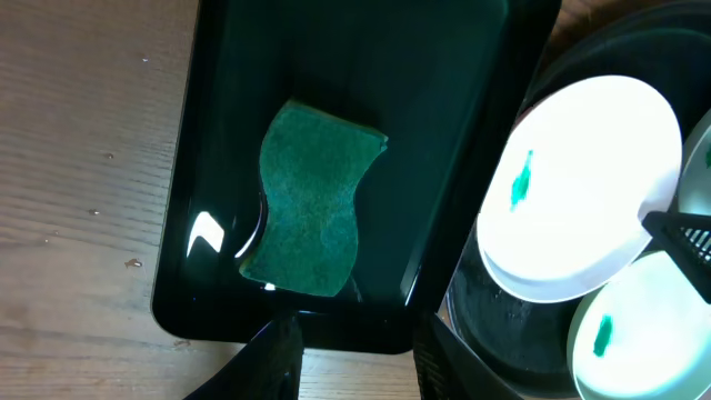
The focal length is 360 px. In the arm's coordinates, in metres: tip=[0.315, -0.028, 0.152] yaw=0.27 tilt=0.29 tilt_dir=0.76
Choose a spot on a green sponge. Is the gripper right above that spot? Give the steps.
Green sponge: pixel (312, 200)
Where the gripper would land: (299, 188)
Error right in the image: about 0.007 m
Error up in the image: about -0.008 m
Image right, in the arm's axes = (cos(yaw), sin(yaw)) = (cos(0.27), sin(0.27)) = (0.964, 0.267)
Image up, in the arm's axes = (-sin(yaw), cos(yaw)) = (-0.267, 0.964)
Move = error right * image right + error up * image up = 0.007 * (0.964, 0.267) + (-0.008) * (-0.267, 0.964) = (0.009, -0.006) m
Goal = tip + move = (0.315, -0.028) + (0.009, -0.006) = (0.324, -0.034) m
Length of the move = sqrt(0.009^2 + (-0.006)^2) = 0.011 m
Lined up (within 0.02 m)? 0.011 < 0.02, so yes
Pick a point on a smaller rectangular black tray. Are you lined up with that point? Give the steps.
Smaller rectangular black tray: pixel (222, 135)
Where the gripper would land: (299, 188)
Error right in the image: about -0.044 m
Error up in the image: about 0.029 m
Image right, in the arm's axes = (cos(yaw), sin(yaw)) = (cos(0.27), sin(0.27)) = (0.964, 0.267)
Image up, in the arm's axes = (-sin(yaw), cos(yaw)) = (-0.267, 0.964)
Move = error right * image right + error up * image up = -0.044 * (0.964, 0.267) + 0.029 * (-0.267, 0.964) = (-0.050, 0.016) m
Goal = tip + move = (0.315, -0.028) + (-0.050, 0.016) = (0.265, -0.012) m
Length of the move = sqrt((-0.050)^2 + 0.016^2) = 0.052 m
Lined up (within 0.02 m)? 0.052 >= 0.02, so no
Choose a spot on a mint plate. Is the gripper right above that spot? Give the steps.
Mint plate: pixel (621, 335)
Where the gripper would land: (299, 188)
Error right in the image: about 0.314 m
Error up in the image: about -0.177 m
Image right, in the arm's axes = (cos(yaw), sin(yaw)) = (cos(0.27), sin(0.27)) = (0.964, 0.267)
Image up, in the arm's axes = (-sin(yaw), cos(yaw)) = (-0.267, 0.964)
Move = error right * image right + error up * image up = 0.314 * (0.964, 0.267) + (-0.177) * (-0.267, 0.964) = (0.350, -0.087) m
Goal = tip + move = (0.315, -0.028) + (0.350, -0.087) = (0.665, -0.115) m
Length of the move = sqrt(0.350^2 + (-0.087)^2) = 0.361 m
Lined up (within 0.02 m)? 0.361 >= 0.02, so no
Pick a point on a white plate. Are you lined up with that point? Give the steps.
White plate: pixel (589, 188)
Where the gripper would land: (299, 188)
Error right in the image: about 0.238 m
Error up in the image: about -0.020 m
Image right, in the arm's axes = (cos(yaw), sin(yaw)) = (cos(0.27), sin(0.27)) = (0.964, 0.267)
Image up, in the arm's axes = (-sin(yaw), cos(yaw)) = (-0.267, 0.964)
Move = error right * image right + error up * image up = 0.238 * (0.964, 0.267) + (-0.020) * (-0.267, 0.964) = (0.235, 0.044) m
Goal = tip + move = (0.315, -0.028) + (0.235, 0.044) = (0.550, 0.016) m
Length of the move = sqrt(0.235^2 + 0.044^2) = 0.239 m
Lined up (within 0.02 m)? 0.239 >= 0.02, so no
